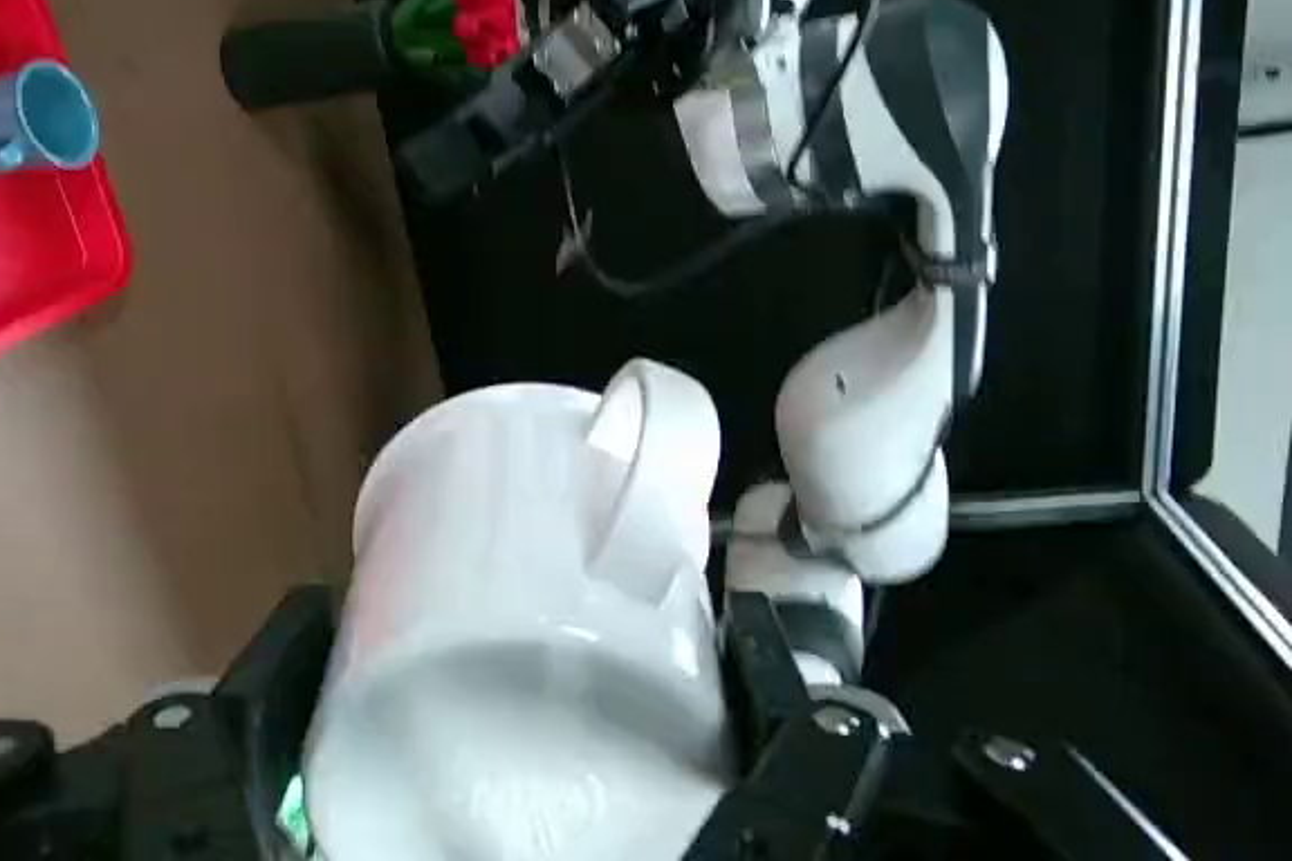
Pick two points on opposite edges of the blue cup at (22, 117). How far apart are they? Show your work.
Actual size ~ 6.8 cm
Edge pixels: (20, 68), (24, 167)
Size in the image = sqrt((24 - 20)**2 + (167 - 68)**2) = 99 px
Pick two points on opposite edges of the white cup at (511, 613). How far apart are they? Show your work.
Actual size ~ 5.7 cm
Edge pixels: (342, 619), (710, 607)
Size in the image = sqrt((710 - 342)**2 + (619 - 607)**2) = 368 px
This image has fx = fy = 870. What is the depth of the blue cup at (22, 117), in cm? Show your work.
Depth = focal length * actual size / size in the image = 870 * 6.8 / 99 = 59.8 cm
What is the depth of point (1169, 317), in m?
1.202
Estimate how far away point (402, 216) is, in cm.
139.6
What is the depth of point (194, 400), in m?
0.846
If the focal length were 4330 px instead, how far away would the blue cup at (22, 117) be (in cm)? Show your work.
Depth = focal length * actual size / size in the image = 4330 * 6.8 / 99 = 297.4 cm
